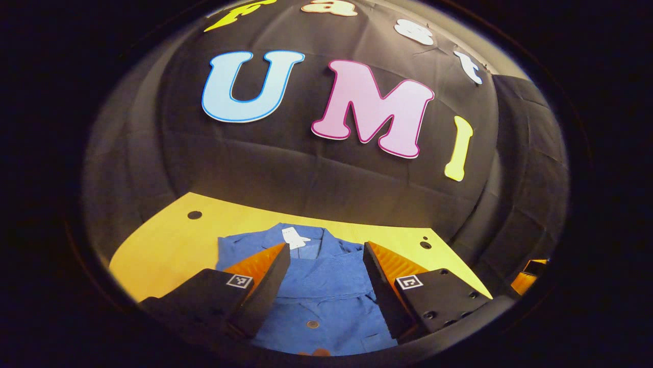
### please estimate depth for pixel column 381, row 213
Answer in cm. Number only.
61.5

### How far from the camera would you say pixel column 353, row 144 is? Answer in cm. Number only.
47.9

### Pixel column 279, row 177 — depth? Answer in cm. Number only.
51.9

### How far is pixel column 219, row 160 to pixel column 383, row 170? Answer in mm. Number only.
568

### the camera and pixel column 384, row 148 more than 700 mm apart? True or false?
False.

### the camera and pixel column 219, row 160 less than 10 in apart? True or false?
False.

